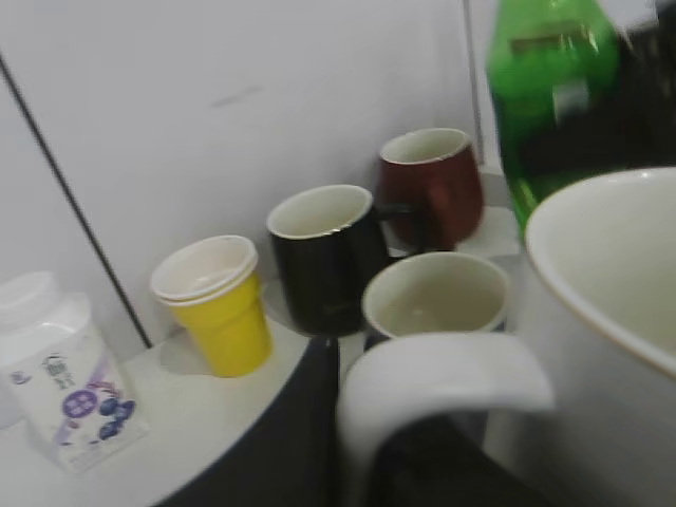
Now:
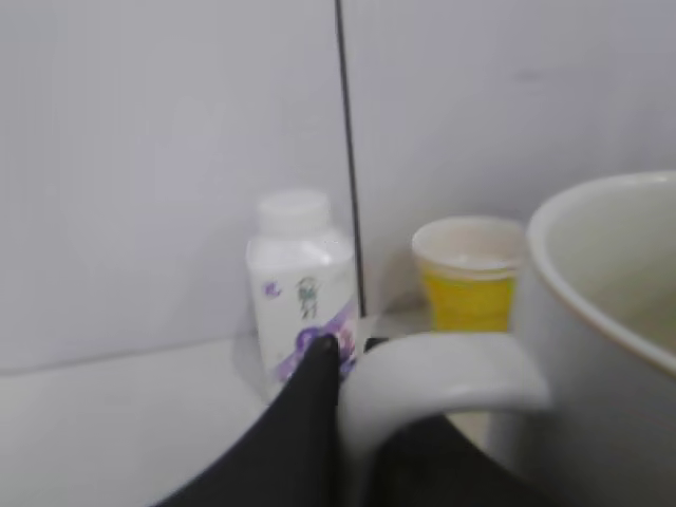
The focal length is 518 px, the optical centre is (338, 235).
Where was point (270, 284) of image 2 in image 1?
[17, 373]
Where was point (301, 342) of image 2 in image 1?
[68, 409]
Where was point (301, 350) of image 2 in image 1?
[71, 415]
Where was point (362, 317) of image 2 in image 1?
[148, 348]
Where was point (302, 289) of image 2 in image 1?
[51, 366]
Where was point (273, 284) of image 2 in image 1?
[19, 373]
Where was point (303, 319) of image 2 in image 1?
[62, 389]
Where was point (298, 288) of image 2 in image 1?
[46, 367]
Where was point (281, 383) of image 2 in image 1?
[65, 447]
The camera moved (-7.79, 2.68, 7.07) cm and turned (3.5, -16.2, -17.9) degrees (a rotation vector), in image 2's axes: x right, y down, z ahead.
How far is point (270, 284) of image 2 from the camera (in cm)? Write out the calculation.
Match in image 1: (17, 373)
Lens distortion: small
With the camera's turn undone = (17, 373) rotated by (-3.5, 16.2, 17.9) degrees = (162, 314)
Parallax in x = 162 − 270 = -108 px
Pixels from centre = 162 − 338 = -176 px
Depth = (focal length × move right − pixels from centre × move ahead) / parallax = (518 × (-7.79) − (-176) × 7.07) / (-108) = (-4035.22 − (-1244.32)) / (-108) = -2790.9 / (-108) = 25.8 cm
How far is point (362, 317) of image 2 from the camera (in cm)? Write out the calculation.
Match in image 1: (148, 348)
Lens distortion: small
With the camera's turn undone = (148, 348) rotated by (-3.5, 16.2, 17.9) degrees = (271, 334)
Parallax in x = 271 − 362 = -91 px
Pixels from centre = 271 − 338 = -67 px
Depth = (focal length × move right − pixels from centre × move ahead) / parallax = (518 × (-7.79) − (-67) × 7.07) / (-91) = (-4035.22 − (-473.69)) / (-91) = -3561.53 / (-91) = 39.1 cm
